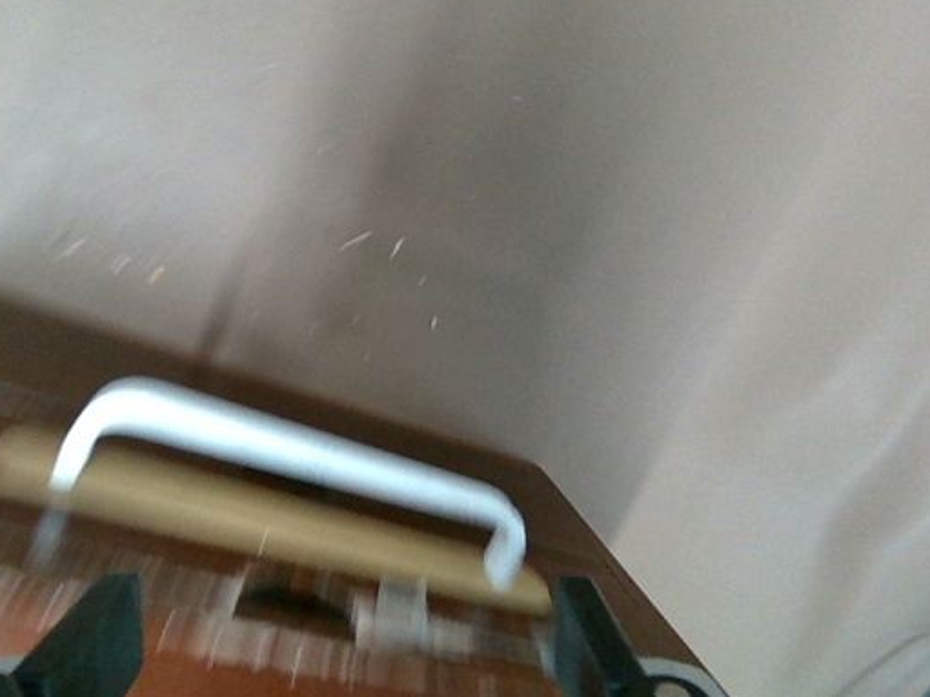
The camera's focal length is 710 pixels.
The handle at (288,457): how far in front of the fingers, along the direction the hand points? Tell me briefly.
Approx. 7.8 centimeters.
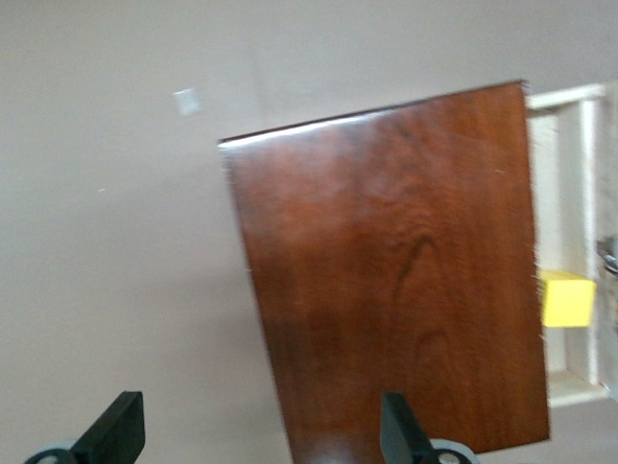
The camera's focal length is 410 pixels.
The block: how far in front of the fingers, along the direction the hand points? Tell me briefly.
Approx. 24.9 centimeters.
